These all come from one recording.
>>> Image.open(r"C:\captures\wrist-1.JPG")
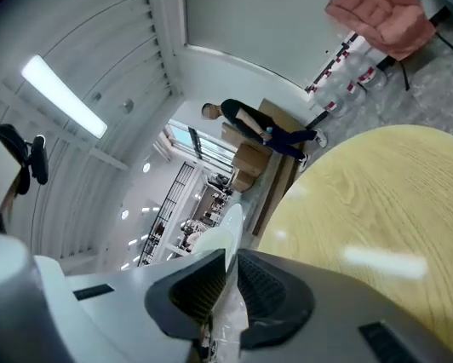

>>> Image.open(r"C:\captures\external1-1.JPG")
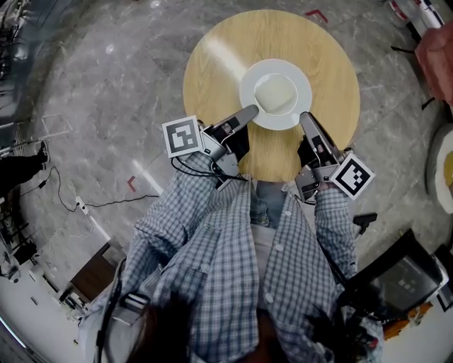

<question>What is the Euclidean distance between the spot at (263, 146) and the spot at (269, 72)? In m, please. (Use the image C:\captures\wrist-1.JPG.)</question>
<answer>That's roughly 1.41 m.</answer>
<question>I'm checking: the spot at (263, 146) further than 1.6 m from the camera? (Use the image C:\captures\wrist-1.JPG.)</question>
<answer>Yes.</answer>
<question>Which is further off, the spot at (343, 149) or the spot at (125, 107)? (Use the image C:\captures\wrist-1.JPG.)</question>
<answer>The spot at (125, 107) is more distant.</answer>
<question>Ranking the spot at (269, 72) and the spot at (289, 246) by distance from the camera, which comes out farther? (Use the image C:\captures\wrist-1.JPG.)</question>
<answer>The spot at (269, 72), it's more distant.</answer>
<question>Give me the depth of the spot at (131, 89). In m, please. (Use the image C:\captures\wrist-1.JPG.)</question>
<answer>I'd say 1.46 m.</answer>
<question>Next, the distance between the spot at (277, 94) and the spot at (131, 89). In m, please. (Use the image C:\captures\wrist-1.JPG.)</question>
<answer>Somewhere around 2.18 m.</answer>
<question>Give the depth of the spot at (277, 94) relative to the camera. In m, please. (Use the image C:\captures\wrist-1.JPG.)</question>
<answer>That's 1.64 m.</answer>
